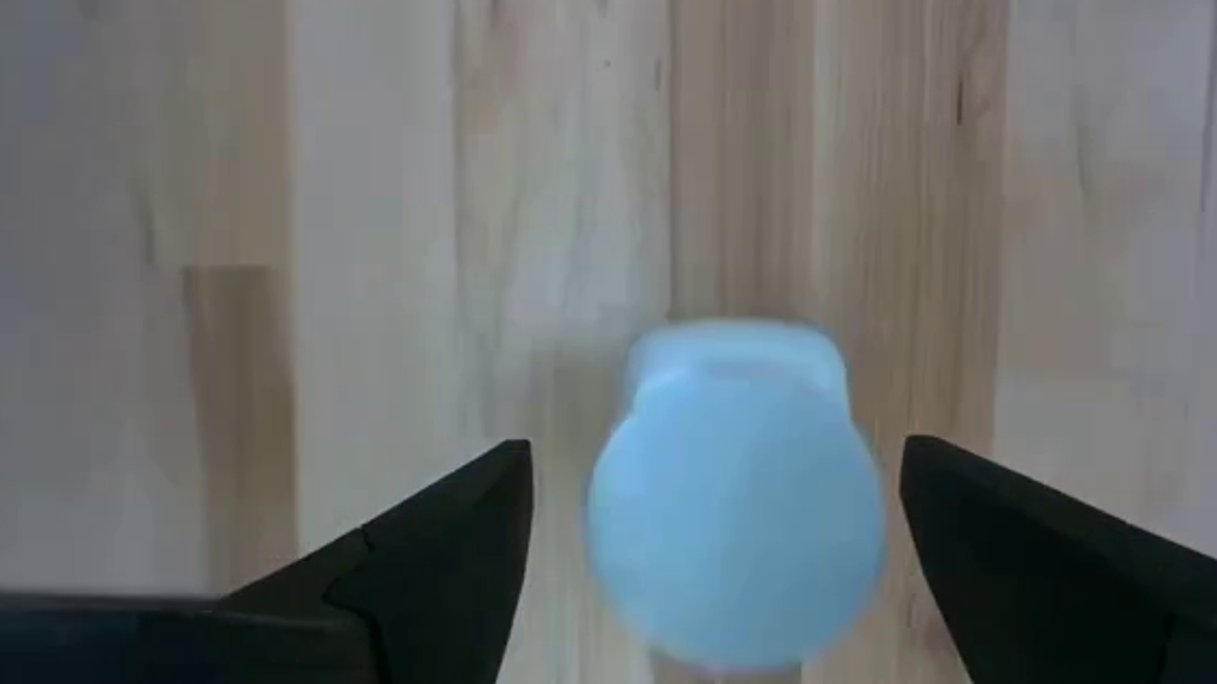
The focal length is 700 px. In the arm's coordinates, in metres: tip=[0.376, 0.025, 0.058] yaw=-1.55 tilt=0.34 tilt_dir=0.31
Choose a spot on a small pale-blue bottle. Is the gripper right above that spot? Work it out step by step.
Small pale-blue bottle: pixel (733, 524)
Where the gripper would land: (716, 472)
Gap right in the picture ≈ 0.002 m
Gap up in the picture ≈ -0.002 m
Picture right, in the arm's axes = (cos(yaw), sin(yaw)) = (cos(-1.55), sin(-1.55)) = (0.021, -1.000)
Picture up, in the arm's axes = (-sin(yaw), cos(yaw)) = (1.000, 0.021)
Move = gap right × picture right + gap up × picture up = 0.002 × (0.021, -1.000) + (-0.002) × (1.000, 0.021) = (-0.002, -0.002) m
Target = tip + move = (0.376, 0.025) + (-0.002, -0.002) = (0.374, 0.023) m
Distance to move = √((-0.002)² + (-0.002)²) = 0.003 m
Lined up (within 0.02 m)? 0.003 < 0.02, so yes
